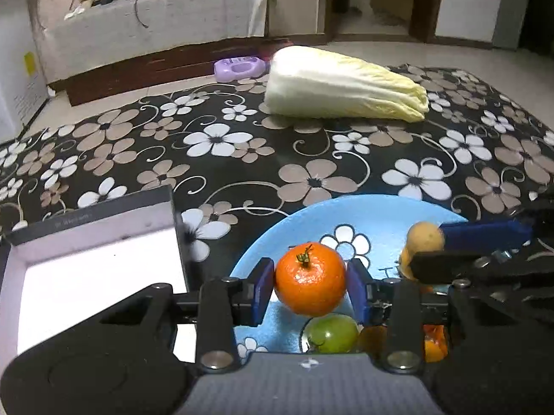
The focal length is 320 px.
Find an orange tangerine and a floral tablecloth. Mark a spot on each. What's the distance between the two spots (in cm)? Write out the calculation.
Orange tangerine: at (311, 279), depth: about 14.6 cm
Floral tablecloth: at (312, 181), depth: about 30.2 cm
Gap in the image plane: about 5.2 cm
Depth gap = 30.2 - 14.6 = 15.6 cm
Straight-line distance = sqrt(gap in the image plane^2 + depth gap^2) = sqrt(5.2^2 + 15.6^2) = 16.4 cm
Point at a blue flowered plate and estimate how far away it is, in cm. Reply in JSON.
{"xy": [379, 218], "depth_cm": 23.7}
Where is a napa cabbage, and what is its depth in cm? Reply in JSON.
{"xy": [341, 85], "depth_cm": 34.3}
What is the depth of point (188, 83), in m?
1.54
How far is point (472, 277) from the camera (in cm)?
11.8
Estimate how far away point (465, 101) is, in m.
0.47
